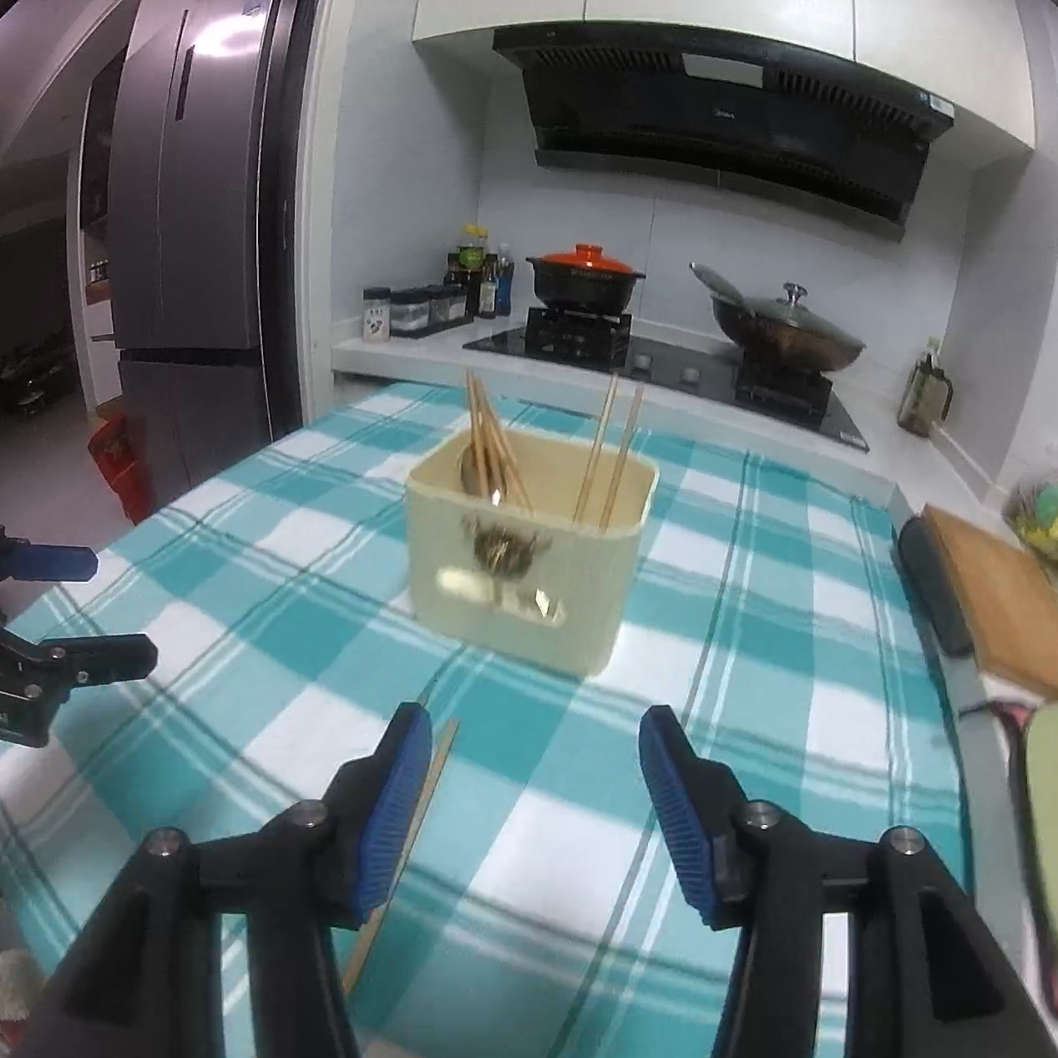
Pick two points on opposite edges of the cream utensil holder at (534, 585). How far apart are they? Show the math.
Real size ≈ 15.3 cm
Opposite edges: (406, 514), (634, 571)
Size in pixels = √((634 − 406)² + (571 − 514)²) = 235 px
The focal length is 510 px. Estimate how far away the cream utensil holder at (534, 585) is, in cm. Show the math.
Distance from the camera = focal length × real size ÷ size in pixels = 510 × 15.3 ÷ 235 = 33.2 cm
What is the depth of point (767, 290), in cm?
99.7
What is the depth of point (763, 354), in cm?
80.4
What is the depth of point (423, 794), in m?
0.281
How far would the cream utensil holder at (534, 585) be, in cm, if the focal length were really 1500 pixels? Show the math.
Distance from the camera = focal length × real size ÷ size in pixels = 1500 × 15.3 ÷ 235 = 97.7 cm
